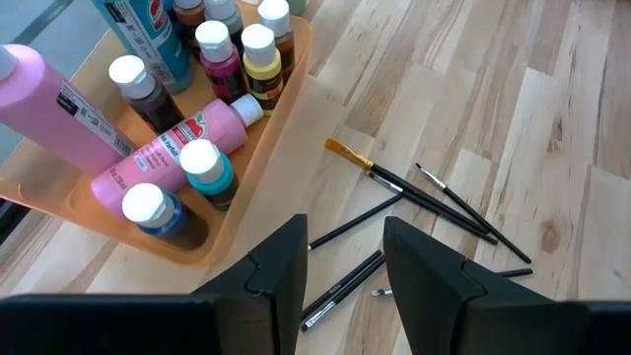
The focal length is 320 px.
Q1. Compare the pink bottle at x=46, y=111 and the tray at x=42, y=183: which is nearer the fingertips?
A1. The pink bottle is closer.

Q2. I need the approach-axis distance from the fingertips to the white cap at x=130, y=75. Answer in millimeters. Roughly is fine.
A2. 159 millimeters along the approach axis.

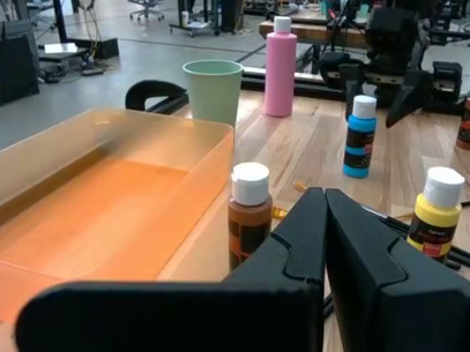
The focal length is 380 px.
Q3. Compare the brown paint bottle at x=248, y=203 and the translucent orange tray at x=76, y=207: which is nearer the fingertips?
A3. The brown paint bottle is closer.

